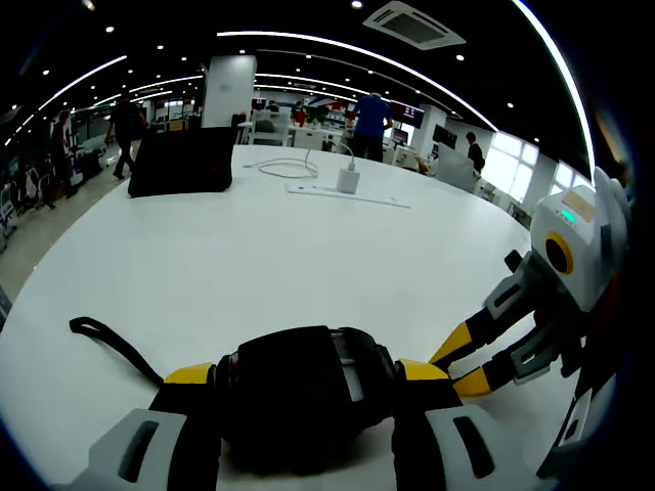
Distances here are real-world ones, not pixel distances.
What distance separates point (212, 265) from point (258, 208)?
154 mm

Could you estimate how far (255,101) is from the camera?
469.7 cm

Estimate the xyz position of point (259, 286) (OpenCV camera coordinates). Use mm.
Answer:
(-52, 26, 204)

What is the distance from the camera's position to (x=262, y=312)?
18.0 cm

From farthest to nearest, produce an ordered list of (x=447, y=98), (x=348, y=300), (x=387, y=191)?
(x=447, y=98) > (x=387, y=191) > (x=348, y=300)

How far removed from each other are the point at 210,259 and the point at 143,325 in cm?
10.6

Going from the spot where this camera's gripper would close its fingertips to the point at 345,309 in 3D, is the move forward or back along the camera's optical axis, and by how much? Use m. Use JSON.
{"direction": "forward", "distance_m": 0.083}

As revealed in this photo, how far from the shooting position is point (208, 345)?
0.474 feet

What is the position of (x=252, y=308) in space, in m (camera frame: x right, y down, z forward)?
(-0.053, 0.042, 0.182)

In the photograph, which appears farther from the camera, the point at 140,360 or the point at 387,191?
the point at 387,191

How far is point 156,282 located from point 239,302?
9.5 cm

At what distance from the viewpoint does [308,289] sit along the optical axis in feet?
0.695

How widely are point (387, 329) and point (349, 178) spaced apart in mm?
350

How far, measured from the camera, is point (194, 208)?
12.23 inches

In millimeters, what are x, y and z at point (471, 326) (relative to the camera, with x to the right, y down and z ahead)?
(128, 54, 137)

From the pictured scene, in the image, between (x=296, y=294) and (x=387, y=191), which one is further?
(x=387, y=191)

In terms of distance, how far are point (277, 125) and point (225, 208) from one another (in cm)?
285.3

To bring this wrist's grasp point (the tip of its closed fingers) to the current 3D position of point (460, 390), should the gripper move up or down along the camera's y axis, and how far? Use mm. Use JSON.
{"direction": "down", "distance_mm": 38}

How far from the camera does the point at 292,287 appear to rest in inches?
8.27

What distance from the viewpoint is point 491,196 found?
12.194ft

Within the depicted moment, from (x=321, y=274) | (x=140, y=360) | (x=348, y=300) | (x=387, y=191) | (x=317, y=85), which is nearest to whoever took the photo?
(x=140, y=360)

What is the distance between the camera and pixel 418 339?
17.9 cm

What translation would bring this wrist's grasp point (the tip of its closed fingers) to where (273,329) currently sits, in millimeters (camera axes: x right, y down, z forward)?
(-36, -2, 53)

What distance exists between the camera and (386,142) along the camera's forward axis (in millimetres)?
3242

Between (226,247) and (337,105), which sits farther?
(337,105)

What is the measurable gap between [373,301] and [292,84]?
683.3 centimetres

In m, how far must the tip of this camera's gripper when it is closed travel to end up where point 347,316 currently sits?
0.081
